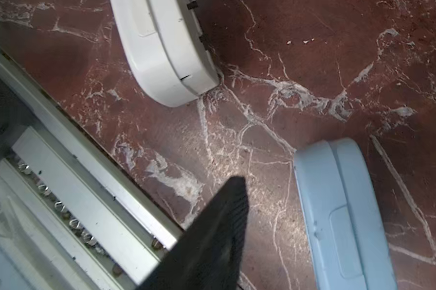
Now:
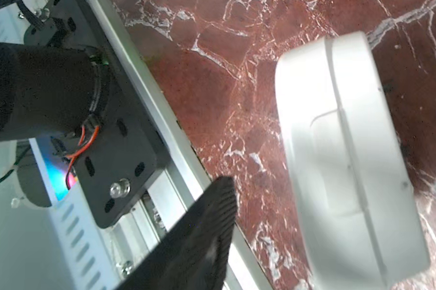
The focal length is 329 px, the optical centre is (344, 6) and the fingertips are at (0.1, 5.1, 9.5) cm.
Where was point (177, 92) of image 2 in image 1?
[39, 65]
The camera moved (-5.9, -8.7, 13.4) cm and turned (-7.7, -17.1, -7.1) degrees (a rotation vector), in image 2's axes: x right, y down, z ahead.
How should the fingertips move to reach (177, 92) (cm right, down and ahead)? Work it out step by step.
Match in image 1: (39, 65)
Lens distortion: small
Without the rotation = (39, 65) rotated by (7.7, 17.1, 7.1) degrees = (185, -12)
Parallax in y = -12 − 92 = -104 px
Pixels from centre = -12 − 6 = -18 px
Depth = (focal length × move down − pixels from centre × move ahead) ÷ parallax = (329 × (-8.7) − (-18) × 13.4) ÷ (-104) = (-2862.3 − (-241.2)) ÷ (-104) = -2621.1 ÷ (-104) = 25.2 cm
Right of the camera ≈ -12.8 cm
Down from the camera ≈ 6.2 cm
Offset = (right, down, depth) − fingertips = (-12.8, 6.2, 25.2) − (0.1, 5.1, 9.5) = (-12.9, 1.1, 15.7) cm
Between the fingers? no
